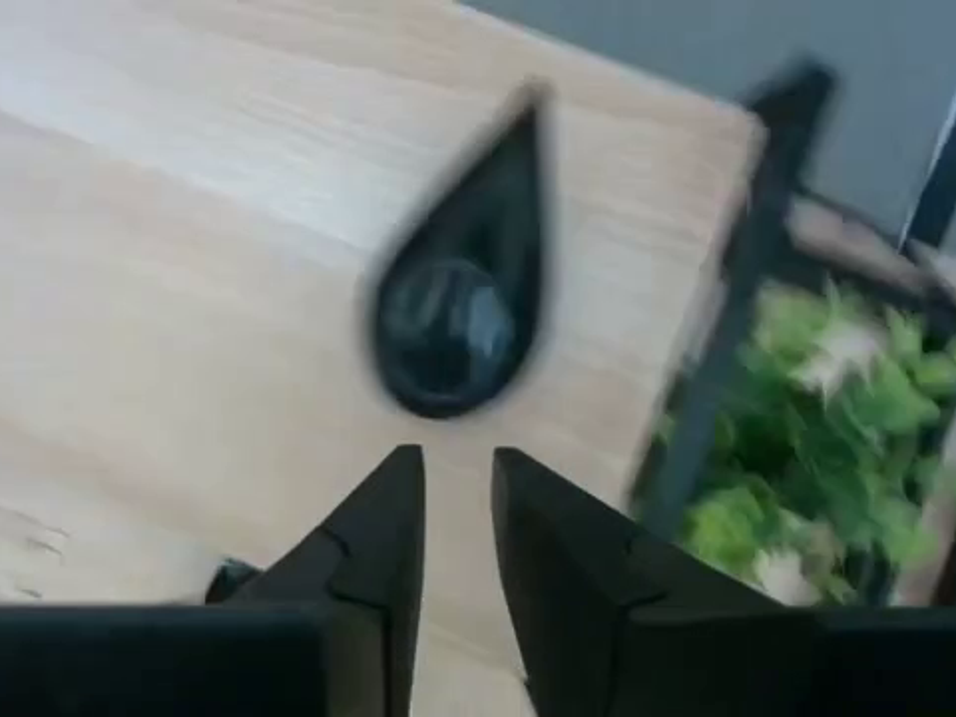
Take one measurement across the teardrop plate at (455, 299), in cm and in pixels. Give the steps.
Actual span: about 4.3 cm
Edge pixels: (393, 257), (544, 257)
Span in the image = 544 - 393 = 151 px
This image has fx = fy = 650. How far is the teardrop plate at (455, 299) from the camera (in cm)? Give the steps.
Distance from the camera = focal length * actual span / span in the image = 650 * 4.3 / 151 = 18.5 cm
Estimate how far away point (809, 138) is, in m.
0.185
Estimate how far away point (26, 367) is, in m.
0.209
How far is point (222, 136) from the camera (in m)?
0.210
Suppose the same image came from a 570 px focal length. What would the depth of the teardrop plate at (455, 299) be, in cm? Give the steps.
Distance from the camera = focal length * actual span / span in the image = 570 * 4.3 / 151 = 16.2 cm
